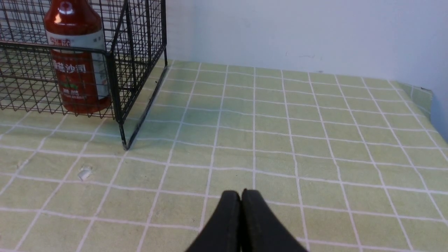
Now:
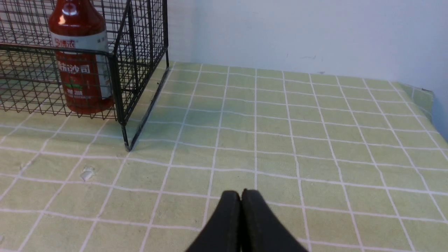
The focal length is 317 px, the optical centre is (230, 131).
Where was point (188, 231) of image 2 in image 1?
[185, 230]
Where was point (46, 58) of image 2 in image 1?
[43, 57]
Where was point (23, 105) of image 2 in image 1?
[21, 104]
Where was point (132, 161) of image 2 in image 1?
[130, 159]
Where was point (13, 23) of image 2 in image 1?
[10, 21]
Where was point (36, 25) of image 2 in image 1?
[33, 23]
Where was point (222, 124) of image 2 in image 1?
[221, 123]
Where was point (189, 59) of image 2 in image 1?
[188, 58]
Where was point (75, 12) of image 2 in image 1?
[71, 10]
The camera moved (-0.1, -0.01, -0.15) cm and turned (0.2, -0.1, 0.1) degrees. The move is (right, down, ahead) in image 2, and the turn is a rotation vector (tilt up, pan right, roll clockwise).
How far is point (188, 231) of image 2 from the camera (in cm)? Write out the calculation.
Same point in image 1: (185, 230)
Lens distortion: small
With the camera's turn undone = (185, 230) rotated by (-0.2, 0.1, -0.1) degrees = (186, 231)
Disparity in x = 186 − 188 = -2 px, too small to triangulate
Depth ≈ 29.4 cm
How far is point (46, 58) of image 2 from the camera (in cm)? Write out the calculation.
Same point in image 1: (43, 57)
Lens distortion: small
With the camera's turn undone = (43, 57) rotated by (-0.2, 0.1, -0.1) degrees = (44, 59)
Disparity in x = 44 − 46 = -2 px, too small to triangulate
Depth ≈ 54.7 cm
